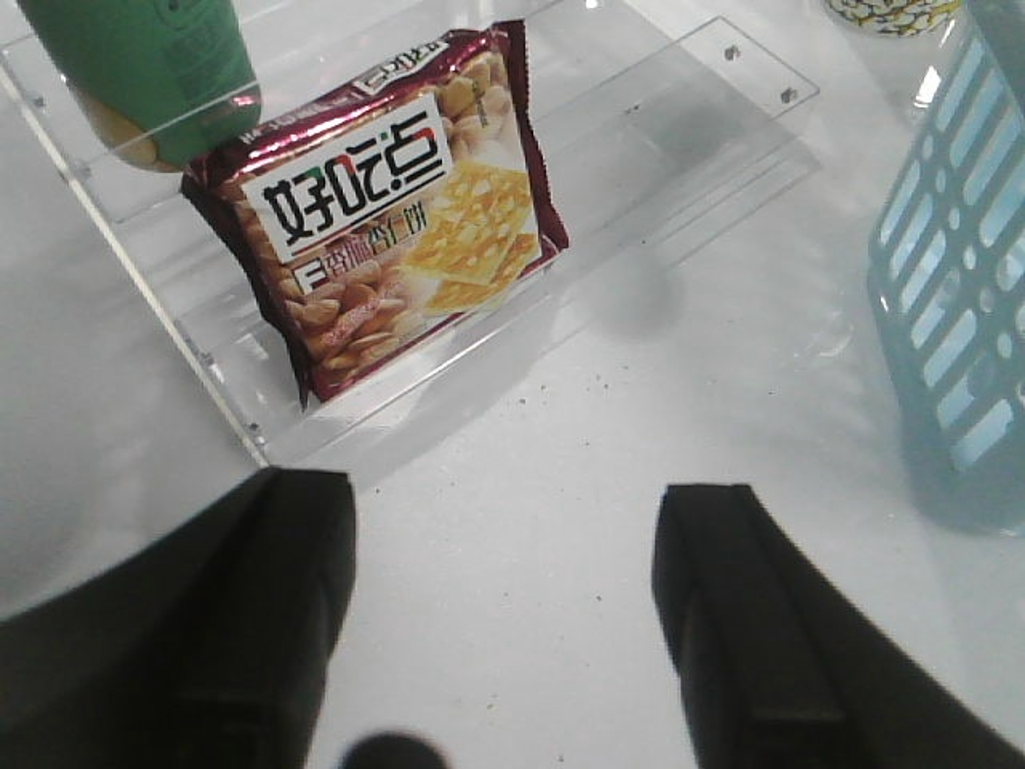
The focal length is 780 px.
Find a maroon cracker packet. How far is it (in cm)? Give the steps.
Position in the image: (381, 212)
Opposite edges: (251, 285), (531, 129)
Span in the image = sqrt((531 - 251)^2 + (285 - 129)^2) = 321 px
Actual span ≈ 13.4 cm
Depth = focal length * actual span / span in the image = 780 * 13.4 / 321 = 32.6 cm
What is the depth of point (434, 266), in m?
0.341
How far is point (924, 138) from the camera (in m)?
0.334
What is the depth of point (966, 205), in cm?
30.2
